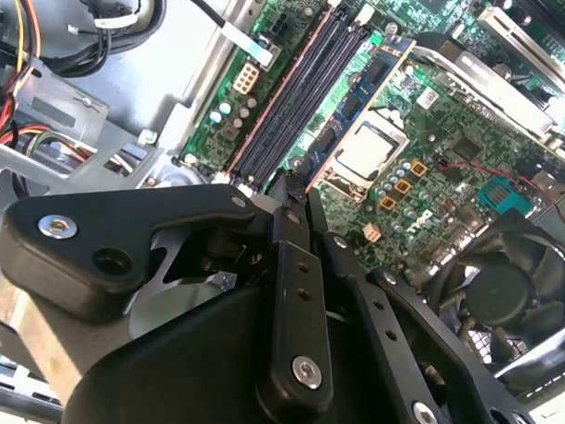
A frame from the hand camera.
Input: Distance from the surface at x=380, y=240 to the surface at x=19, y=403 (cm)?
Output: 27.9 cm
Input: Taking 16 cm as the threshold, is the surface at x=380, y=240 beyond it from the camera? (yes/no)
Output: yes
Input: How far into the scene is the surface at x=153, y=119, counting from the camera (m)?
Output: 0.290 m
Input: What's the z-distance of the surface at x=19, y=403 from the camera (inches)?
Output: 7.8 in
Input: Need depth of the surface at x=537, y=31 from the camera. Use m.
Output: 0.240 m
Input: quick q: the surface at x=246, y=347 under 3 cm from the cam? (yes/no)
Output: no
